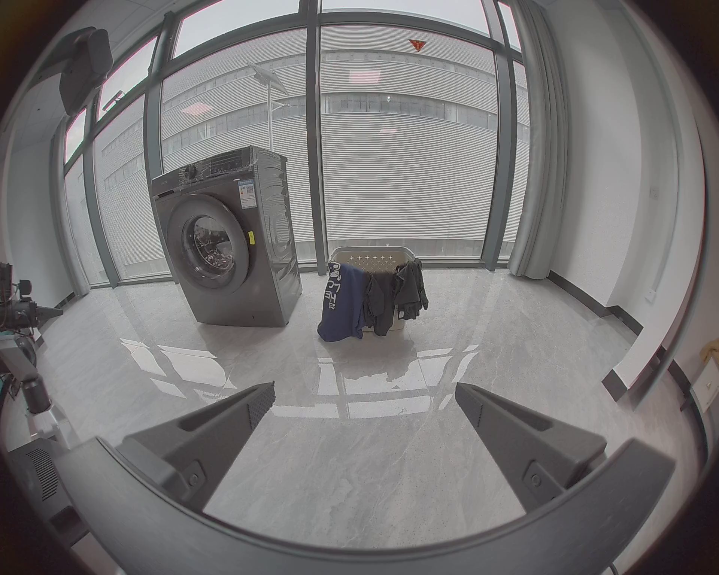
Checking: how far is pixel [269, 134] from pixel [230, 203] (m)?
Around 0.908 metres

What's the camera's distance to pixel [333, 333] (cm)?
Around 86.2 centimetres

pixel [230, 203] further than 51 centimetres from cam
Yes

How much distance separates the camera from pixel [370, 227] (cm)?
Around 151.8 centimetres

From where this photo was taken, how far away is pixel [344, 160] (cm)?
Around 126.4 centimetres

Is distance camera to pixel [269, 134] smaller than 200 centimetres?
Yes

